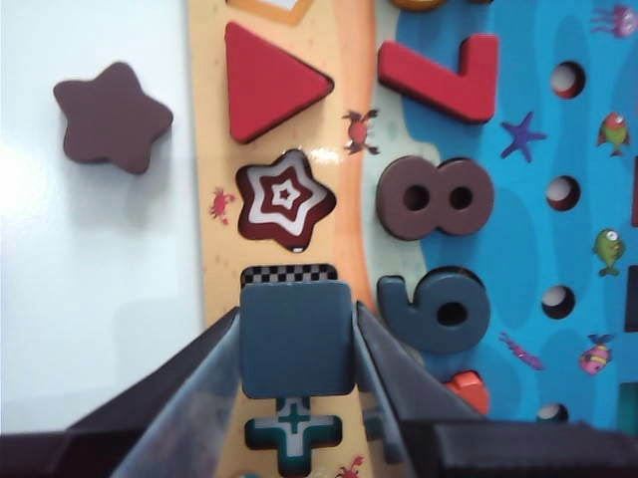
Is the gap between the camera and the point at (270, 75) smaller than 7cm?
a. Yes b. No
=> b
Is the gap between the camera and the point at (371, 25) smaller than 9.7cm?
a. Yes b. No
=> b
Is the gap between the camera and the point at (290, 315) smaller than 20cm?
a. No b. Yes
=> b
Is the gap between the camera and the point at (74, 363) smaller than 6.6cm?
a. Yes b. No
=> b
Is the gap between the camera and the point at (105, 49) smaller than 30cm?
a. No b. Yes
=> b
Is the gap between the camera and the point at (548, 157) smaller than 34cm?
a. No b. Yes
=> b
